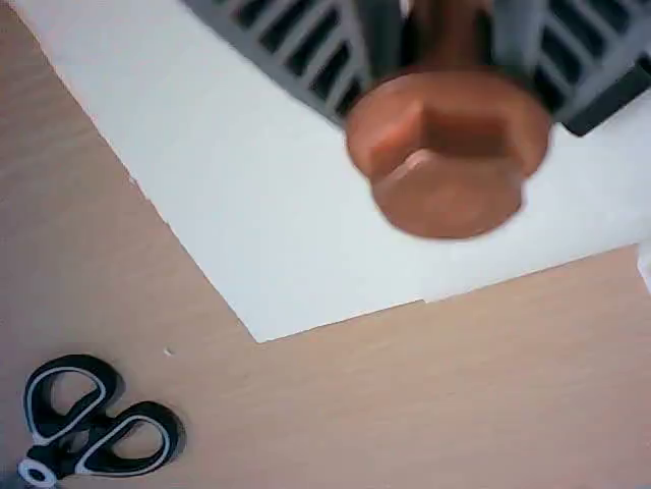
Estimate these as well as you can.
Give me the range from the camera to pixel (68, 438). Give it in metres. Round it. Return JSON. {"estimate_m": 0.27}
